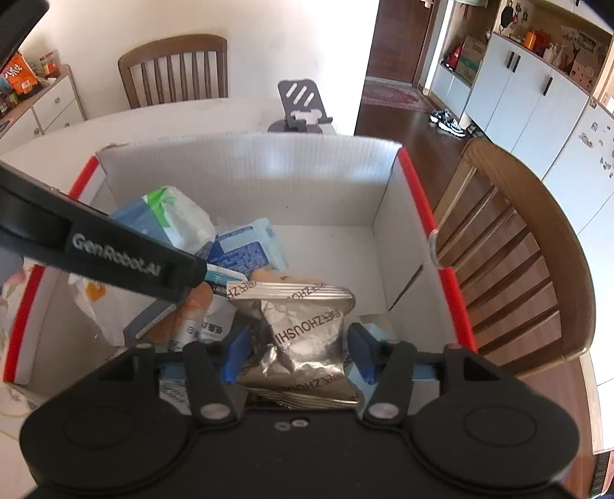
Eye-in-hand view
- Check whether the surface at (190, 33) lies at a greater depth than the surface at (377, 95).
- No.
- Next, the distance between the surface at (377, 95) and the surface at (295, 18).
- Approx. 166.6 centimeters.
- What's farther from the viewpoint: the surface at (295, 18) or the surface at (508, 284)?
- The surface at (295, 18).
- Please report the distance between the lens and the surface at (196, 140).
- Approx. 20.6 centimeters.
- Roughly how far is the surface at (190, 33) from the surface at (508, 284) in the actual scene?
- Approx. 127.1 centimeters.
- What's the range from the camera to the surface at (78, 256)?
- Approx. 6.3 centimeters.
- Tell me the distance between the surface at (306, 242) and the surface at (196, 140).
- Approx. 14.5 centimeters.
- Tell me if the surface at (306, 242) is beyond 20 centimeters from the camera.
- Yes.
